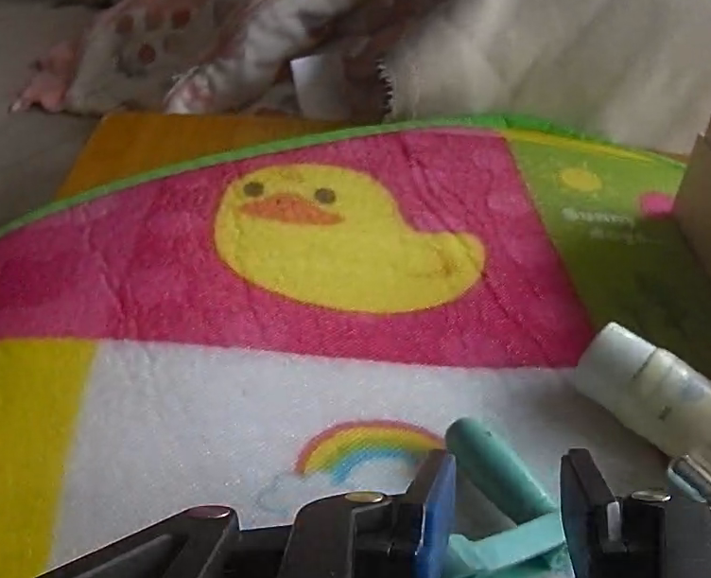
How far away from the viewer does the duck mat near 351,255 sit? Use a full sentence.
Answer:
The duck mat near 351,255 is at a depth of 298 mm.
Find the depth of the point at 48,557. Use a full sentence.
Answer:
The point at 48,557 has a depth from the camera of 168 mm.
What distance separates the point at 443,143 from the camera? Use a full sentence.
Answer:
The distance between the lens and the point at 443,143 is 394 mm.
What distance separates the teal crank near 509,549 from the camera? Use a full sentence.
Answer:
From the lens, the teal crank near 509,549 is about 162 mm away.
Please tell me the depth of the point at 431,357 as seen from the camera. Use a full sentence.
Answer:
The distance from the camera to the point at 431,357 comes out to 251 mm.
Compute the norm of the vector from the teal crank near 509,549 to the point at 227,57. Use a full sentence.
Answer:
From the teal crank near 509,549 to the point at 227,57 it is 387 mm.
